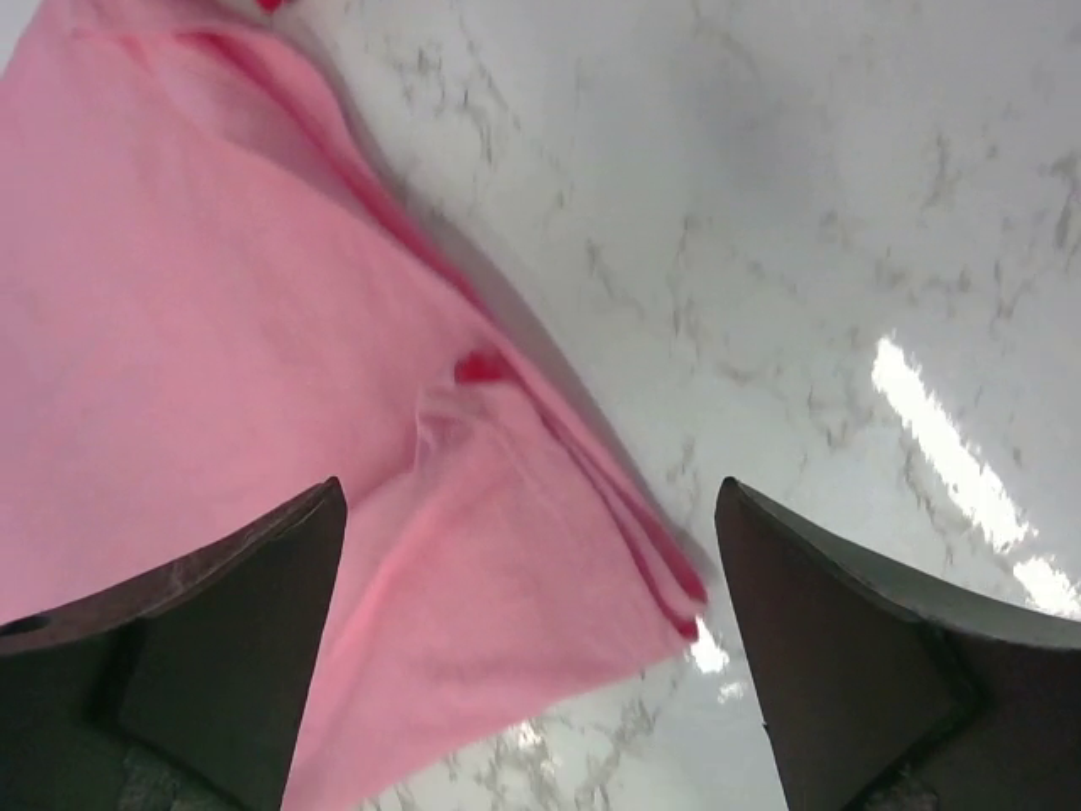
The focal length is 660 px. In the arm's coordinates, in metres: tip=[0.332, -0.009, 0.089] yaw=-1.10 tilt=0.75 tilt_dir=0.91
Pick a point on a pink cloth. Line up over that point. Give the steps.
Pink cloth: at (233, 330)
Spot straight below the gripper: (617, 425)
Error right in the picture ≈ -0.159 m
Error up in the picture ≈ 0.029 m
Picture right, in the arm's axes = (cos(yaw), sin(yaw)) = (cos(-1.10), sin(-1.10)) = (0.454, -0.891)
Picture up, in the arm's axes = (-sin(yaw), cos(yaw)) = (0.891, 0.454)
Move = error right × picture right + error up × picture up = -0.159 × (0.454, -0.891) + 0.029 × (0.891, 0.454) = (-0.046, 0.155) m
Target = tip + move = (0.332, -0.009) + (-0.046, 0.155) = (0.286, 0.146) m
Distance to move = √((-0.046)² + 0.155²) = 0.162 m
Already lined up (within 0.02 m)? 0.162 ≥ 0.02, so no
